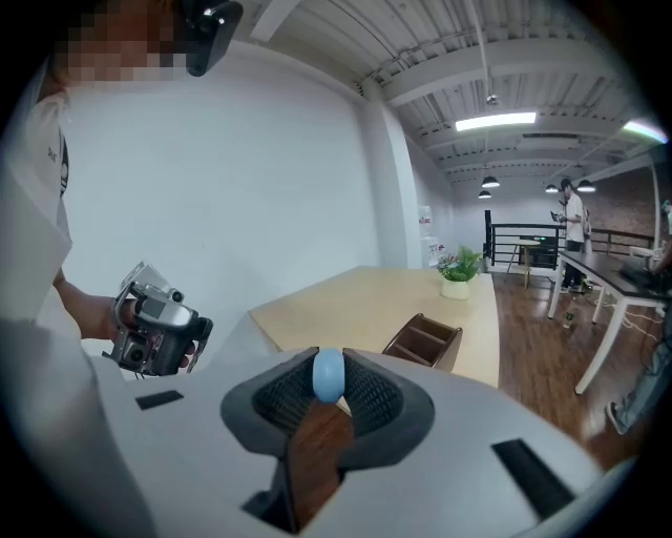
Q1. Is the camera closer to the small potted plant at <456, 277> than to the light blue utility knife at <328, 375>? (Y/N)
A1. N

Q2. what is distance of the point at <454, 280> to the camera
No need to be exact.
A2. approx. 51 centimetres

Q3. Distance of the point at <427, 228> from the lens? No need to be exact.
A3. approx. 190 centimetres

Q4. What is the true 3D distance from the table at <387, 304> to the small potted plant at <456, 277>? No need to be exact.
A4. approx. 29 centimetres

